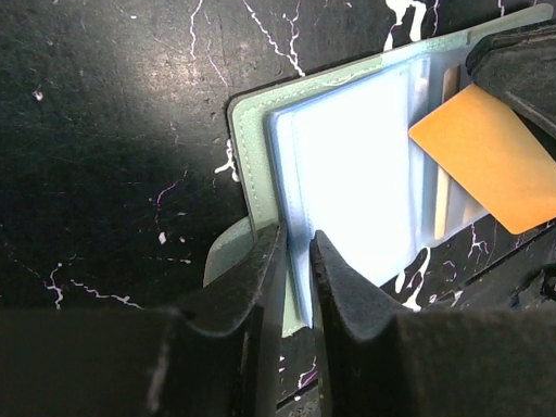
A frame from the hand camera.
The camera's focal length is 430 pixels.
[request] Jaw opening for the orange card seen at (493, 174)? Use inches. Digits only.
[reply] 1.4
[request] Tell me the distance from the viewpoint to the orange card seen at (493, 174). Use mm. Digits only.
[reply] 178
